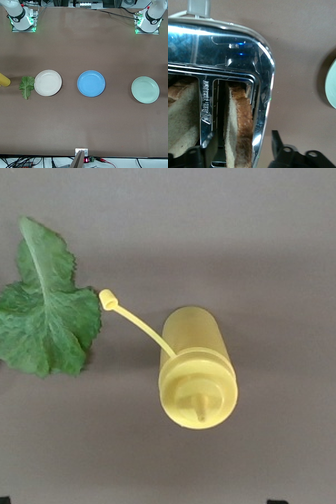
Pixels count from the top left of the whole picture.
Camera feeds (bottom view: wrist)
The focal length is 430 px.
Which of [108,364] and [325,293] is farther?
[108,364]

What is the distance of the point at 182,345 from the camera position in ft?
1.19

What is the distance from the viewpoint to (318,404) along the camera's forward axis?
52.0 centimetres

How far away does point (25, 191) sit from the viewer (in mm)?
447

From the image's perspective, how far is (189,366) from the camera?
331mm

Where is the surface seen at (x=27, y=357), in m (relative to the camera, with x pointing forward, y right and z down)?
(0.483, -0.157, 0.025)

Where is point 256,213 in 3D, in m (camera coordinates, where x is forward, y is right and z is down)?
(0.451, 0.092, -0.127)

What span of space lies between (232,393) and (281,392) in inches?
7.84

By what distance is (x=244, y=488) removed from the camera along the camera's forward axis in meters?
0.56

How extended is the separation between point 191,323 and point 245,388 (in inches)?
5.43

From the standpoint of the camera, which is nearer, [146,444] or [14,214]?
[14,214]

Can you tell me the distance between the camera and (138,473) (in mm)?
553

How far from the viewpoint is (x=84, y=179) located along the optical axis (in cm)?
44.3

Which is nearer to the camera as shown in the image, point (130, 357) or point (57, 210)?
point (57, 210)

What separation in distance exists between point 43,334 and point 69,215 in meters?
0.13

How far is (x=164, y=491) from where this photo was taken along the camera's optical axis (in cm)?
56.2

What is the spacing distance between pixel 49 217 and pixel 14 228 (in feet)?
0.13

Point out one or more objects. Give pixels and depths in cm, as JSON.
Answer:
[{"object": "lettuce leaf", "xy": [42, 313], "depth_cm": 46.8}, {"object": "yellow mustard bottle", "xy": [195, 365], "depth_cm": 33.1}]
